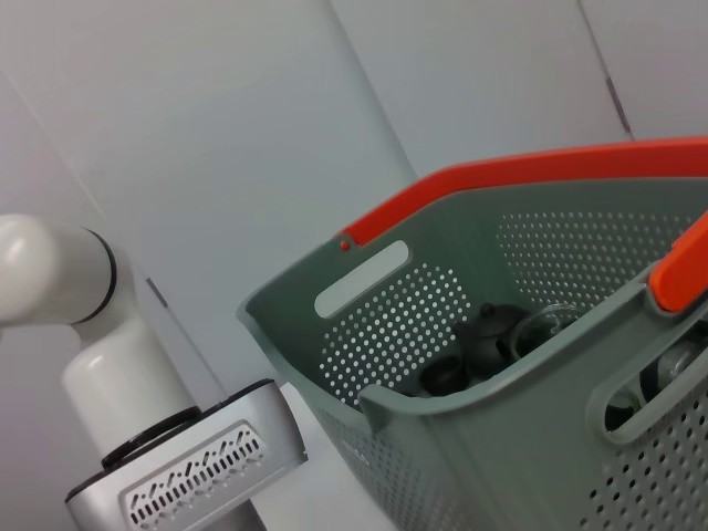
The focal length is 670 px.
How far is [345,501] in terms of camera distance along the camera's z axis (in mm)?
581

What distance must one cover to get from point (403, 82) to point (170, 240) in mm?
332

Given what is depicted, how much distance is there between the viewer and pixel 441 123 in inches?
29.54

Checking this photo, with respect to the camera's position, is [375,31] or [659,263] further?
[375,31]

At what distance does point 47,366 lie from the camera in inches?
30.65

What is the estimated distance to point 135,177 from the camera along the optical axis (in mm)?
778

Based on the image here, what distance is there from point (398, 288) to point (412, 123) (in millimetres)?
261

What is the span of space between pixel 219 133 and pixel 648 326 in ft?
2.002

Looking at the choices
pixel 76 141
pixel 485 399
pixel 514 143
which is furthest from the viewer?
pixel 76 141

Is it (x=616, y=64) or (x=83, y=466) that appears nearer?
(x=616, y=64)

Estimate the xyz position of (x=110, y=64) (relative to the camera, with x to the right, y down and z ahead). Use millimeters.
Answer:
(-275, -224, 744)

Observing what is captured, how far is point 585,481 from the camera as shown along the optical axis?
1.023 feet

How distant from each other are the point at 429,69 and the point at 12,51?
0.437 metres

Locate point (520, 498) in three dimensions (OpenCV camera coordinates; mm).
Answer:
(72, 104, 304)

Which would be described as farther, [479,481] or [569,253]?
[569,253]

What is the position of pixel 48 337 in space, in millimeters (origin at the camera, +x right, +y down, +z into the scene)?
(-357, 80, 773)

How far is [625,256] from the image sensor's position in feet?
1.607

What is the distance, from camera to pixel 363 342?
0.619m

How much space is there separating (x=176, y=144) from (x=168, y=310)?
0.658 feet

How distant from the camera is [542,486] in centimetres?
30.3

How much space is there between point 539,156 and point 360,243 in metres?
0.178

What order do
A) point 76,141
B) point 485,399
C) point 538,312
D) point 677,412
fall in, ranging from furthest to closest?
point 76,141, point 538,312, point 677,412, point 485,399

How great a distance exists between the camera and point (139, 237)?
79.3 centimetres
